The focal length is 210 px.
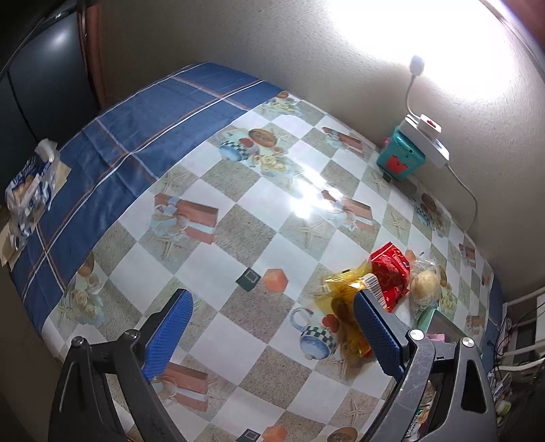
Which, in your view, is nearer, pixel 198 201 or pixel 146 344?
pixel 146 344

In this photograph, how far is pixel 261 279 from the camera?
243mm

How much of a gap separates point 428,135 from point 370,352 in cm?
38.1

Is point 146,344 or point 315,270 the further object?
point 315,270

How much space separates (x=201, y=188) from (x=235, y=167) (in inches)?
2.46

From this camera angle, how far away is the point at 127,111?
0.31m

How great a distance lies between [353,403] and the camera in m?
0.20

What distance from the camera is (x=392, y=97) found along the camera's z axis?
0.31m

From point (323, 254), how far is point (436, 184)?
14.73 inches

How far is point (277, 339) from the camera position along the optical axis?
219 millimetres

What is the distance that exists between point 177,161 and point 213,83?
0.27 metres

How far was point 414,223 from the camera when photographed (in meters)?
0.34

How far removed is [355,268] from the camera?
0.907 ft

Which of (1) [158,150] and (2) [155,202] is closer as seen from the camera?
(2) [155,202]

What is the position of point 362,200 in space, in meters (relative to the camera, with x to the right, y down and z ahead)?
(0.154, -0.058, 0.330)

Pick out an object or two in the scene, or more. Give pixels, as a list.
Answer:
- blue-and-white packet [29, 194]

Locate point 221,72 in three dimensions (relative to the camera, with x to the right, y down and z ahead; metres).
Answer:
(-0.132, -0.426, 0.417)

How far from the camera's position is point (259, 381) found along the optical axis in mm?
194
